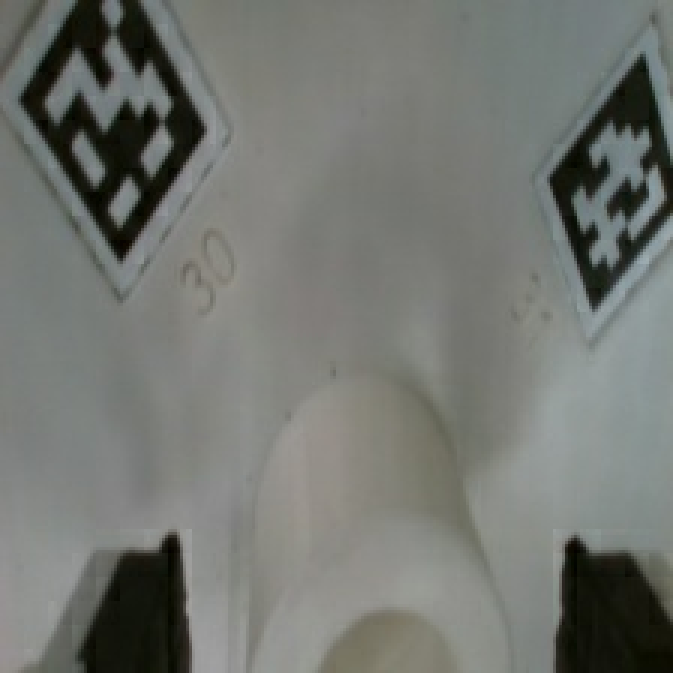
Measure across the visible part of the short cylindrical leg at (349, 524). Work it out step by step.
True size ~ 3.7 cm
Edge pixels: (256, 524), (470, 524)
Size in the image = 470 - 256 = 214 px
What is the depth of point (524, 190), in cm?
8.7
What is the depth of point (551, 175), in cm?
8.7
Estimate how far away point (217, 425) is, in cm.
9.1
